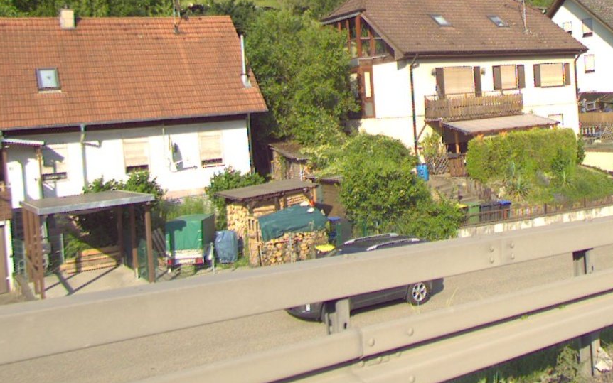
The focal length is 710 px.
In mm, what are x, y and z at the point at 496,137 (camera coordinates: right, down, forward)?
(8464, -2300, 30755)

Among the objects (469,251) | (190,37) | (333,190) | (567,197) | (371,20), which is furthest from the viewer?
(371,20)

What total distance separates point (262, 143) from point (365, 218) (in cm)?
1275

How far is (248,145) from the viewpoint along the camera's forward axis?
30.4 m

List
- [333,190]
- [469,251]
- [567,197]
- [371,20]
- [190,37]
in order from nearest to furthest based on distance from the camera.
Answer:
[469,251]
[333,190]
[567,197]
[190,37]
[371,20]

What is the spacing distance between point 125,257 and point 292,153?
8032 millimetres

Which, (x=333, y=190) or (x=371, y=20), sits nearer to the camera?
(x=333, y=190)

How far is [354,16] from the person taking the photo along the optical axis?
34.4m

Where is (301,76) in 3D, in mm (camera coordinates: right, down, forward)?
(-215, -4840, 30713)

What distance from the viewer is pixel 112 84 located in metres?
28.5

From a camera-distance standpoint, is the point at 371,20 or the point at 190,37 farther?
the point at 371,20

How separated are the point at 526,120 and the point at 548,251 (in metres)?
9.69

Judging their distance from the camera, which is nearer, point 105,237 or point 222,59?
point 105,237

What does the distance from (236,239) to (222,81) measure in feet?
27.6

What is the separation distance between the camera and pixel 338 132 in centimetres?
3099

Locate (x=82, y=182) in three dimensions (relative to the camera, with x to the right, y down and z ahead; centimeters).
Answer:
(-848, -37, 2789)

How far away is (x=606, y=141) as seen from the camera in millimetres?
36990

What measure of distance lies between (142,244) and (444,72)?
17178 mm

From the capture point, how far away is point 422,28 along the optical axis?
34.0 m

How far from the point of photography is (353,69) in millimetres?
34947

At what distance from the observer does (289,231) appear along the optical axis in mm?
23121

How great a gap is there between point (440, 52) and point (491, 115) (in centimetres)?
384

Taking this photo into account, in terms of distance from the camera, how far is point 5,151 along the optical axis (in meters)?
26.8
